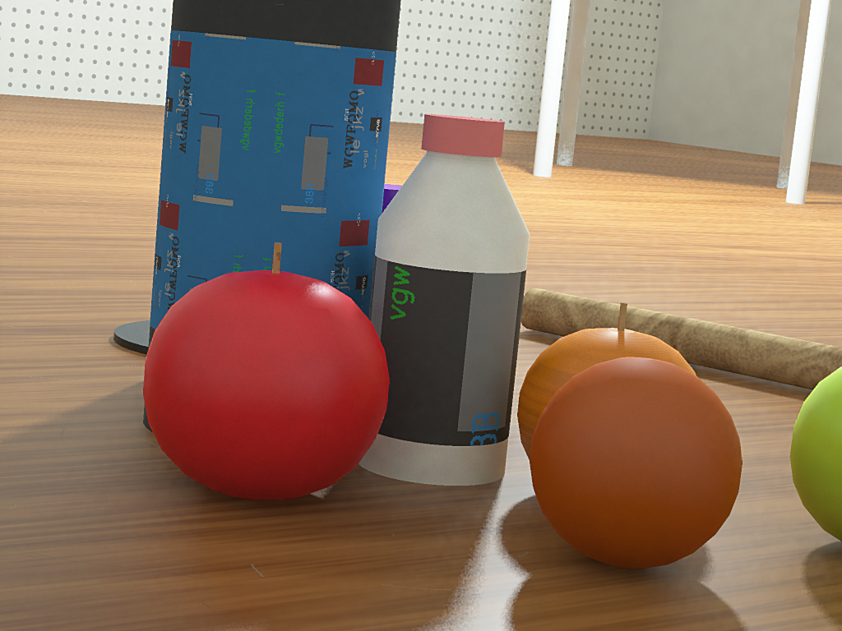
The camera is separated from the spot at (237, 193) by 606 millimeters.
Between the ball at (636, 462) and the bottle at (449, 310), the one lying at greater depth is the bottle.
In terms of distance to the camera, between the spot at (331, 108) and the spot at (637, 170) the larger belongs to the spot at (637, 170).
Checking the spot at (749, 469) against the spot at (399, 105), the farther from the camera turns out to be the spot at (399, 105).
The bottle at (449, 310) lies at a distance from the ball at (636, 462) of about 126 millimeters.
The camera is separated from the spot at (442, 482) by 601 millimeters.
The camera is separated from the spot at (375, 425) by 549 millimeters.
